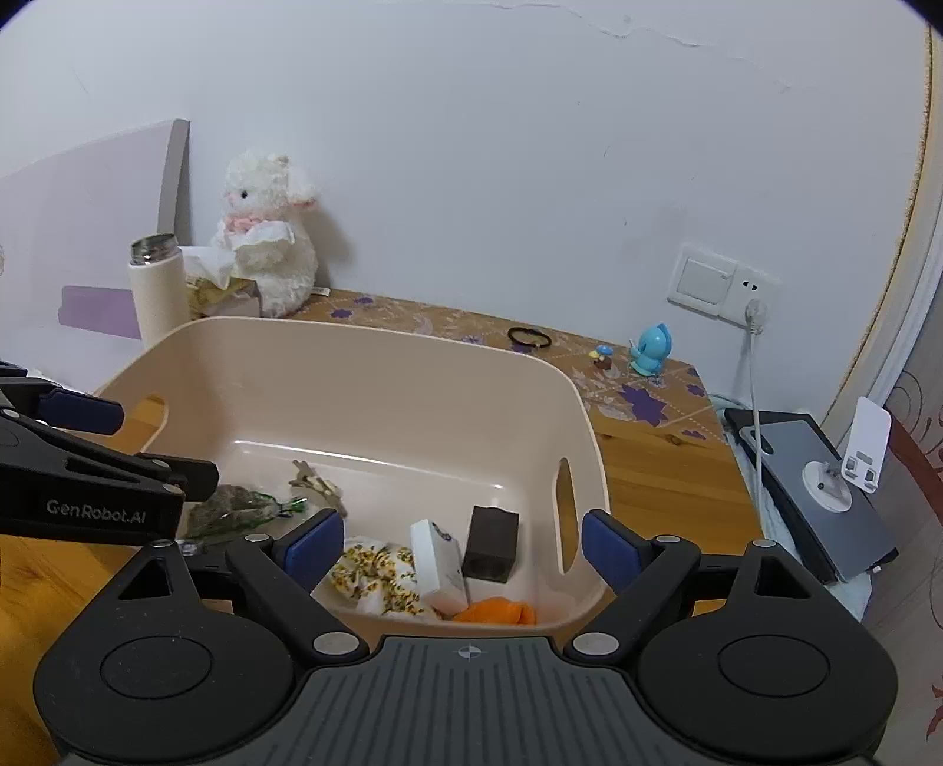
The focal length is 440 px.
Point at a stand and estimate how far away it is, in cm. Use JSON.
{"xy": [826, 501], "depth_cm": 44.4}
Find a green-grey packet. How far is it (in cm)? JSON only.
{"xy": [227, 510], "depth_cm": 25.9}
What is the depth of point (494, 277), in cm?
59.8
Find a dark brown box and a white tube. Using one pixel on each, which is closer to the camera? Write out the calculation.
Dark brown box: pixel (493, 545), depth ≈ 27.4 cm
White tube: pixel (160, 299), depth ≈ 36.0 cm
Comparison: 27.4 < 36.0
Closer: dark brown box
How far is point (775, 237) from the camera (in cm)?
47.8
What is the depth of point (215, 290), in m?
0.449
